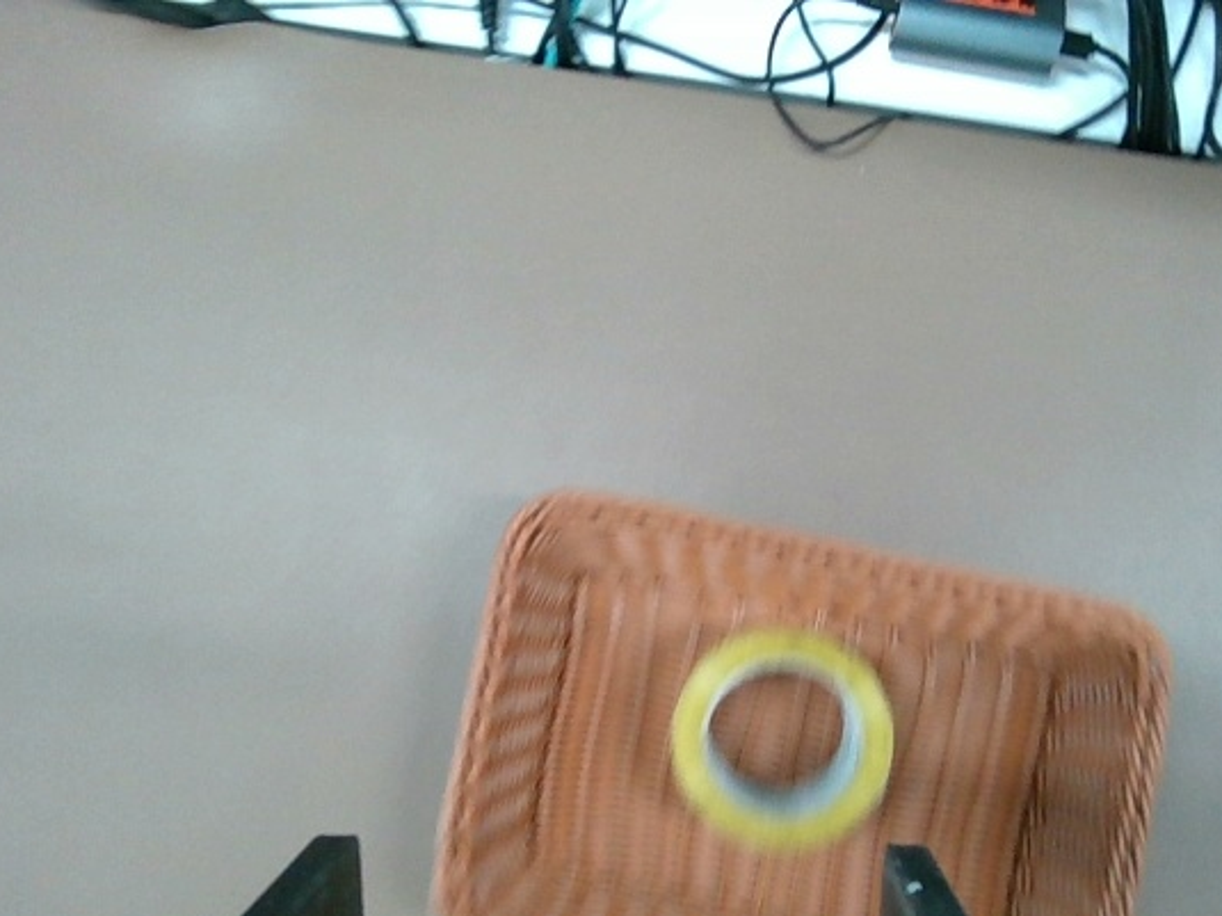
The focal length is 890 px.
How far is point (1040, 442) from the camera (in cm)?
50.5
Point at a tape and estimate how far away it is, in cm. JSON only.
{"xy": [800, 816], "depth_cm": 46.4}
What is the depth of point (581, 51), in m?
0.52
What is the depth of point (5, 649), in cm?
52.2
